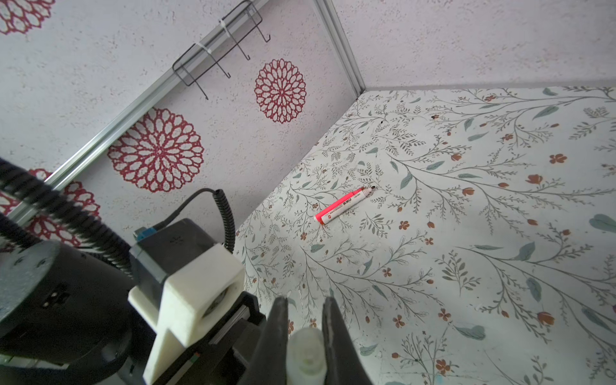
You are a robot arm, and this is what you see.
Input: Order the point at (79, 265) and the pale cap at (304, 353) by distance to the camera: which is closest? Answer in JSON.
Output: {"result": "pale cap at (304, 353)"}
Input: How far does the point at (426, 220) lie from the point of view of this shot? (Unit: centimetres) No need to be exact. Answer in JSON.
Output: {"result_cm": 34}
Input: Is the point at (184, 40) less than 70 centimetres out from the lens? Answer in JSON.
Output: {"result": true}
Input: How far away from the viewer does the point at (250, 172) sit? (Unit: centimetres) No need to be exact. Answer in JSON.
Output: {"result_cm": 70}
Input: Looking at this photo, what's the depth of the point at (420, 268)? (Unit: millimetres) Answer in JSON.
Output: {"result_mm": 305}
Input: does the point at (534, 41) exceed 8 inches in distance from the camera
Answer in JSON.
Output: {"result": true}
